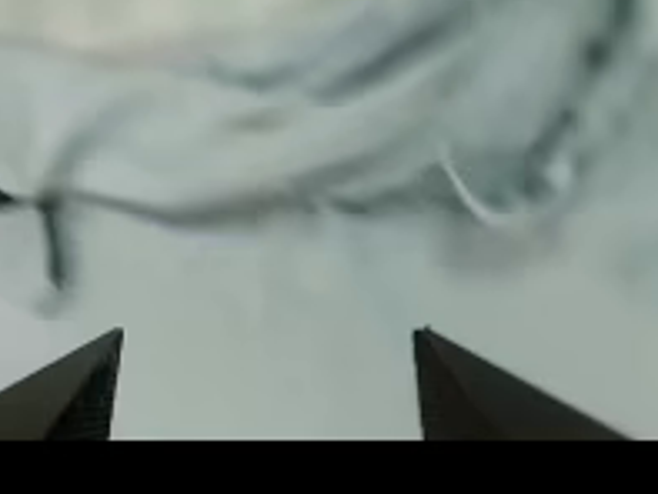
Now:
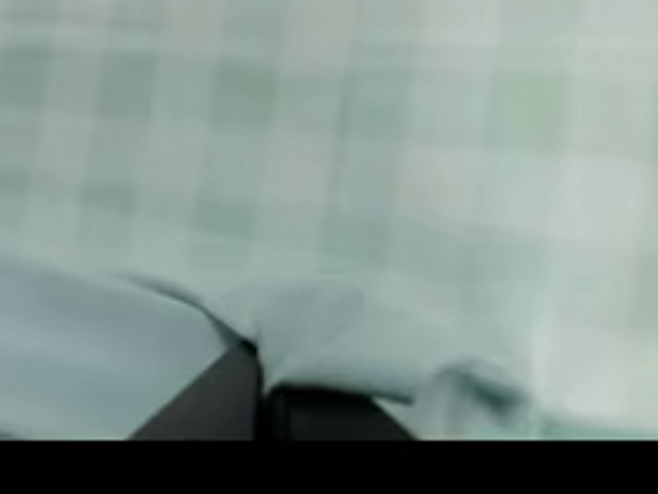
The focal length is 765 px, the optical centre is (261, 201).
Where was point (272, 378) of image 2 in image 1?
moved
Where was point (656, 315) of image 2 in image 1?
out of view
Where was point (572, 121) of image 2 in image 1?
out of view
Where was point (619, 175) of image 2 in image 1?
out of view
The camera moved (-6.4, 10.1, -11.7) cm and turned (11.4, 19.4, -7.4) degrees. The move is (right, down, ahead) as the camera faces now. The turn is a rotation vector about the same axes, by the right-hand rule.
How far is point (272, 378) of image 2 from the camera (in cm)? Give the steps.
Same point in image 1: it moved, so can't triangulate
Estimated depth ~ 17.5 cm
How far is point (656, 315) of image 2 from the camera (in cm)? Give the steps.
Same point in image 1: out of view, so can't triangulate
Estimated depth ~ 36.6 cm
